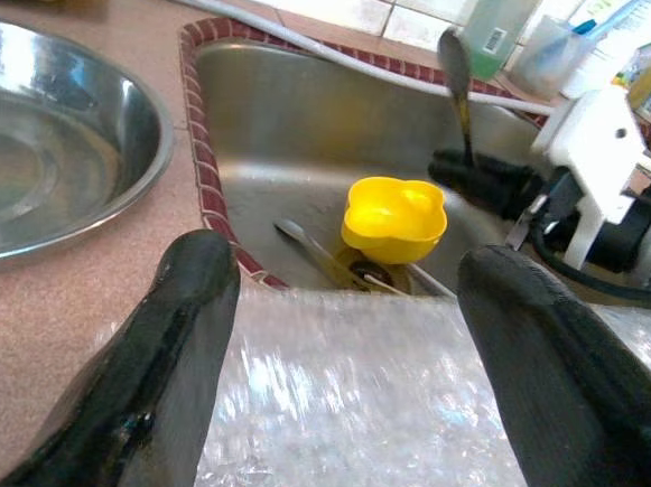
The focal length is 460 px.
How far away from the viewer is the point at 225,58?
0.388 metres

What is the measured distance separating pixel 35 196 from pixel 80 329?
72 mm

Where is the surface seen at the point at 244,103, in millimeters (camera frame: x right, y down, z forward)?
(-77, -134, 430)

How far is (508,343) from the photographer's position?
0.082 m

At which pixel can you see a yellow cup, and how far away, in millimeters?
(392, 221), 474 millimeters

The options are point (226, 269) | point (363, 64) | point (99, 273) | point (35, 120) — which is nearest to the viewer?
point (226, 269)

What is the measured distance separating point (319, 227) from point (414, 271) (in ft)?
0.372

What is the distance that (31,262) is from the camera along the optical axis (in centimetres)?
15.7

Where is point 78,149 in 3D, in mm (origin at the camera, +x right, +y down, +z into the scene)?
(-115, -44, 207)

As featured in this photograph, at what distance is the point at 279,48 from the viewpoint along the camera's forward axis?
0.419 meters

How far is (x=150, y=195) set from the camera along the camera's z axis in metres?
0.205

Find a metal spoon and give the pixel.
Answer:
[455,77]

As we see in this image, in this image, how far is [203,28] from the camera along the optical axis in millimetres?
369

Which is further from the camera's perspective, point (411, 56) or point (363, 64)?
point (411, 56)

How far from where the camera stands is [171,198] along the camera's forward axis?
0.208 metres

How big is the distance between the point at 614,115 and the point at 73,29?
32.0 centimetres

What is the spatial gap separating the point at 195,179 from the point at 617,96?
20.7 cm

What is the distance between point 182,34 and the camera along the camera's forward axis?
1.122ft

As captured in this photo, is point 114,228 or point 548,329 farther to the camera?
point 114,228
